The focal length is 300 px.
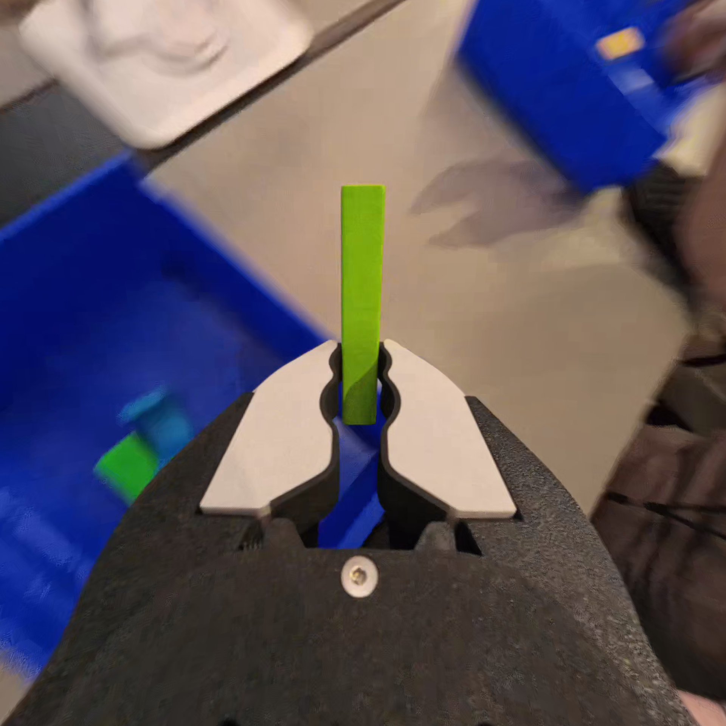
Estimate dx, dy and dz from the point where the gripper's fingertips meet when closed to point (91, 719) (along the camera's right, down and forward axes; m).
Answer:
(-0.031, 0.050, -0.108)

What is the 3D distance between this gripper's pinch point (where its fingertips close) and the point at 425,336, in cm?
19.9

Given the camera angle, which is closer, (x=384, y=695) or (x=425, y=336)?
(x=384, y=695)

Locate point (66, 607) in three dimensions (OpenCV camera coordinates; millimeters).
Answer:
(-167, 138, 172)

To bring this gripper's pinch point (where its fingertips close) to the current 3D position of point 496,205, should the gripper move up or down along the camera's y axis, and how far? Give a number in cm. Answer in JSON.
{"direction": "up", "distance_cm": 18.7}

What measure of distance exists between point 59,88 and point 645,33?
691 millimetres

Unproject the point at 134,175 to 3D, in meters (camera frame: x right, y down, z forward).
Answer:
(-0.147, -0.121, 0.196)

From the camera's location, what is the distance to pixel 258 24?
334 mm

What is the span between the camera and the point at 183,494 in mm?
65

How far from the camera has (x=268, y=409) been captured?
89mm

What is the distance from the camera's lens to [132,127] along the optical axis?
11.34 inches

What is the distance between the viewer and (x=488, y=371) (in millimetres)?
340

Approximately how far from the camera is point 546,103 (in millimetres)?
369

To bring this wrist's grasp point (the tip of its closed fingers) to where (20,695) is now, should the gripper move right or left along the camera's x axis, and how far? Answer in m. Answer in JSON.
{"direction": "left", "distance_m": 0.238}

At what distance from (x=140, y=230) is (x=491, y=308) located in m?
0.343

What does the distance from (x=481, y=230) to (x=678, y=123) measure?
0.437 metres

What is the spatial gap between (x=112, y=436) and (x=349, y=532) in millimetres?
208

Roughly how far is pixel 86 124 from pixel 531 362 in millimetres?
510

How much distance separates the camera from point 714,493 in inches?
13.69

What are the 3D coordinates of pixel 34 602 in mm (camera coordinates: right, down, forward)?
(-175, 128, 162)

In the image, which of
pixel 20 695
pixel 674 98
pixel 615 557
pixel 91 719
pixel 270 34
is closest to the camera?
pixel 91 719

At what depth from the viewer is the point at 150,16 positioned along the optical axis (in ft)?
0.980

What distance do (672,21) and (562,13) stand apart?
224 mm

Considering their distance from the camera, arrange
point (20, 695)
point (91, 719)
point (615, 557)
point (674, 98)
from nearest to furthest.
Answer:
point (91, 719) → point (20, 695) → point (615, 557) → point (674, 98)

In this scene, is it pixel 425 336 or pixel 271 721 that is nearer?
pixel 271 721

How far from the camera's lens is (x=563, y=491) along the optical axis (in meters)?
0.068

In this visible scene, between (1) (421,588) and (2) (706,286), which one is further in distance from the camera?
(2) (706,286)
